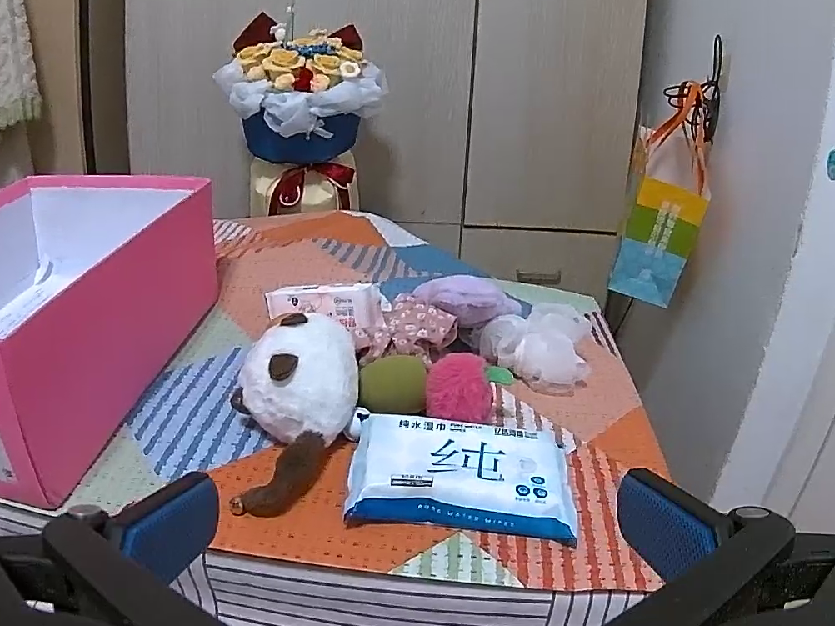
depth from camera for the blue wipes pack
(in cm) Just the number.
32.3

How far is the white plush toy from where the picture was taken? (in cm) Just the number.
35.0

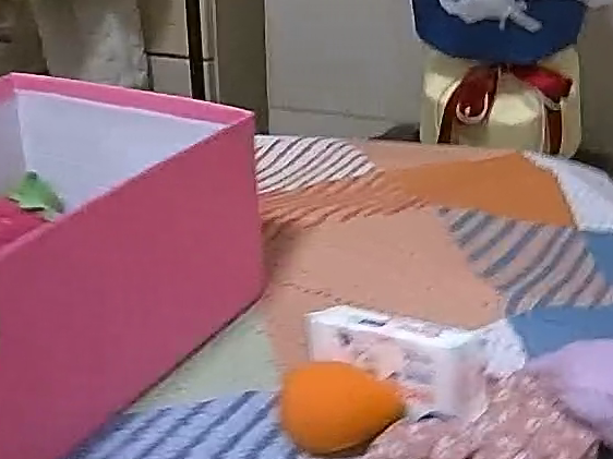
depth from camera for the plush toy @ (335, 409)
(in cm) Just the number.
34.9

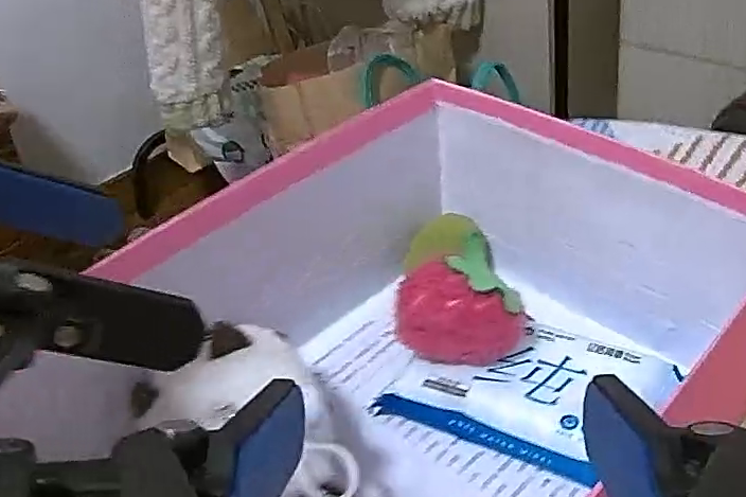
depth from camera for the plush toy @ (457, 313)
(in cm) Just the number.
35.1

